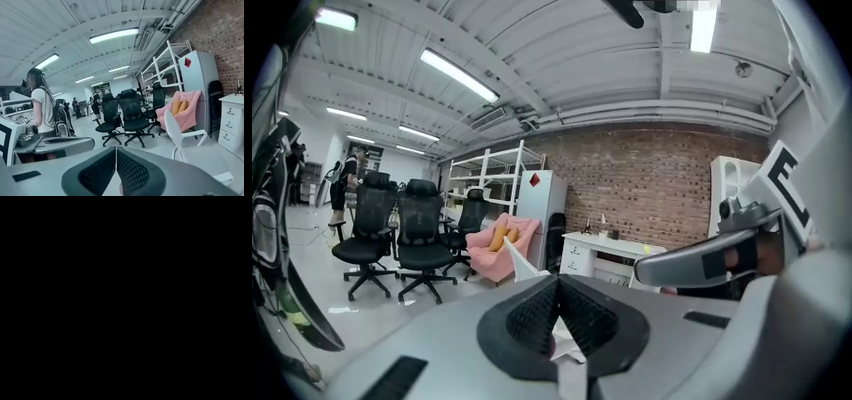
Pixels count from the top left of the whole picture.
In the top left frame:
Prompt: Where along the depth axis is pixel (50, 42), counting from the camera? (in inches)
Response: 63.1 in.

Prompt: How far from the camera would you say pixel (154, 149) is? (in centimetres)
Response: 130.8 cm.

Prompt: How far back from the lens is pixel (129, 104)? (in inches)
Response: 76.8 in.

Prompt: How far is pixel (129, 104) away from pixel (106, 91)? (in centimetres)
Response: 298.2 cm.

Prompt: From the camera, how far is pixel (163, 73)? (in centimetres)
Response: 261.1 cm.

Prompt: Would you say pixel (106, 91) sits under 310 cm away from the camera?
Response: Nope.

